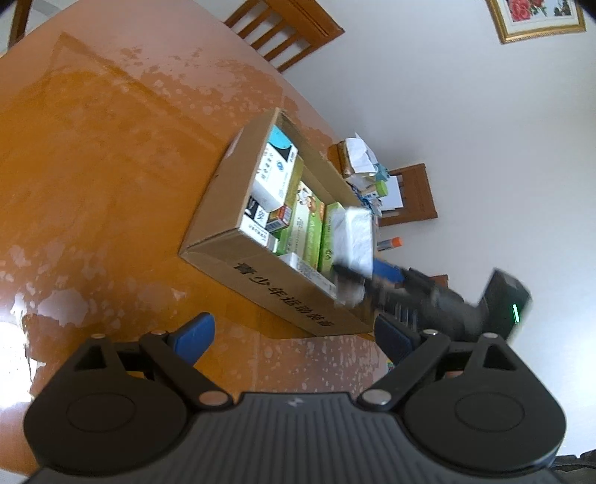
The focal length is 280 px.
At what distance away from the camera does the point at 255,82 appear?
20.22 inches

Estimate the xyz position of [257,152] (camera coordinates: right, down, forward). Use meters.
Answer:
(-0.043, -0.110, 0.298)

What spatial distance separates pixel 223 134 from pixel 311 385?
1.438 ft

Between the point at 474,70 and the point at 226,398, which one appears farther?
the point at 474,70

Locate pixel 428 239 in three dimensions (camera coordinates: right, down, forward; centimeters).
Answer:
(71.4, -5.7, 137.4)

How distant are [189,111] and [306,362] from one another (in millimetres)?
439

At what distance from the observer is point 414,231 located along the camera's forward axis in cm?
144.0

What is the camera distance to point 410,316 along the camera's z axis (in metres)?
0.218

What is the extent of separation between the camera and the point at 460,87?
106.0cm

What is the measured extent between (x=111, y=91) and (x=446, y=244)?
4.869 feet

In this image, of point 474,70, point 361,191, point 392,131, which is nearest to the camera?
point 361,191

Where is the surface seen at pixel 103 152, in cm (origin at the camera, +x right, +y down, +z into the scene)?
(-21.5, -10.9, 24.2)

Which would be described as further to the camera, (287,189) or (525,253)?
(525,253)

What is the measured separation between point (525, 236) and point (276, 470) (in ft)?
5.124

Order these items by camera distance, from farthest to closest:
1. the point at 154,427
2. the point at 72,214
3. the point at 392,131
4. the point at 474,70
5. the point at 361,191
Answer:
the point at 392,131 → the point at 474,70 → the point at 361,191 → the point at 72,214 → the point at 154,427

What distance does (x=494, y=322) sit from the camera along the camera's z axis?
0.192 m

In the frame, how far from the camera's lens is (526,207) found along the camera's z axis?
3.555ft

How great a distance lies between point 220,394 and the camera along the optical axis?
6.2 centimetres

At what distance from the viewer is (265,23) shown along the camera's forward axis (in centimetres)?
85.2

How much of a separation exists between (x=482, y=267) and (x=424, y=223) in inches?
16.47

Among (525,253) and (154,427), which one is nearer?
(154,427)

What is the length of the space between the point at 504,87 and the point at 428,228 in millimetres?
946

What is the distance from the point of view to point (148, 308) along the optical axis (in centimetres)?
25.8
